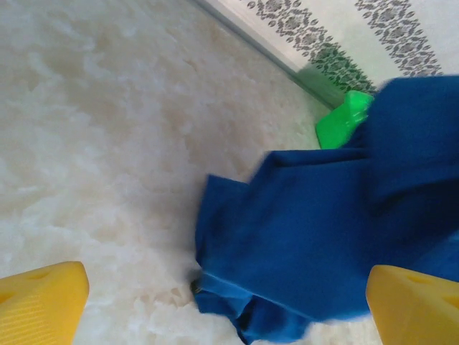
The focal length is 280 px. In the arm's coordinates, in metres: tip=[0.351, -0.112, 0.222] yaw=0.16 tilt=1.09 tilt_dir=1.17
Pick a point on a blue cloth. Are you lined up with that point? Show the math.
Blue cloth: pixel (290, 241)
Going straight down, the gripper lands at: (47, 285)
Offset right in the image ≈ 0.119 m
Offset up in the image ≈ 0.033 m
Image right, in the arm's axes = (cos(yaw), sin(yaw)) = (cos(0.16), sin(0.16)) = (0.987, 0.159)
Image up, in the arm's axes = (-sin(yaw), cos(yaw)) = (-0.159, 0.987)
Move = offset right × image right + offset up × image up = 0.119 × (0.987, 0.159) + 0.033 × (-0.159, 0.987) = (0.112, 0.051) m
New position = tip + move = (0.351, -0.112) + (0.112, 0.051) = (0.463, -0.061) m
Distance to move = √(0.112² + 0.051²) = 0.123 m
Lined up (within 0.02 m)? 0.123 ≥ 0.02, so no
